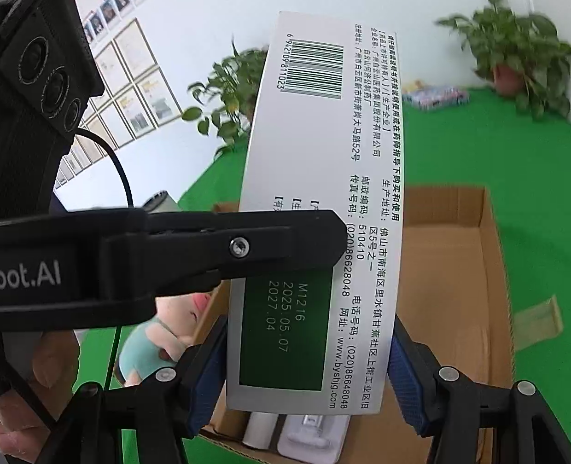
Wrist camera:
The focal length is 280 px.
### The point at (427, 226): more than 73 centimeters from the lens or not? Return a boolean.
false

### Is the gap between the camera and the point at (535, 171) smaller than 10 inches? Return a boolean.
false

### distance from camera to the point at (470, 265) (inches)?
roughly 11.9 inches

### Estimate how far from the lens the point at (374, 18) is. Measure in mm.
roughly 723 millimeters

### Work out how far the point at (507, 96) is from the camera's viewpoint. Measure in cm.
roughly 59.6 centimeters

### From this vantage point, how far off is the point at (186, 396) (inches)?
roughly 2.5 inches

